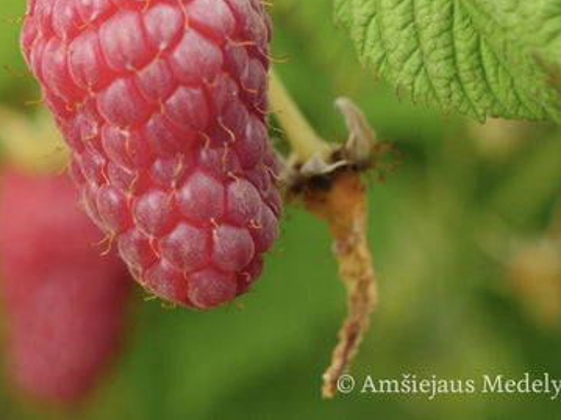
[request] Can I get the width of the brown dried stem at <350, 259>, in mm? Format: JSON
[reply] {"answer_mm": 3}
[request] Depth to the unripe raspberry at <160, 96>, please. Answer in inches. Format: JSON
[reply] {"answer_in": 5.6}
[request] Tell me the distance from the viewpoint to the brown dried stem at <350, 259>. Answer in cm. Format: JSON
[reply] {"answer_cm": 15.7}
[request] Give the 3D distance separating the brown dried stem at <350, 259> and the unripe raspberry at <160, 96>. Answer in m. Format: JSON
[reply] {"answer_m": 0.029}
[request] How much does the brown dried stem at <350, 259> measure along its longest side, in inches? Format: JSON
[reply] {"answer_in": 0.9}
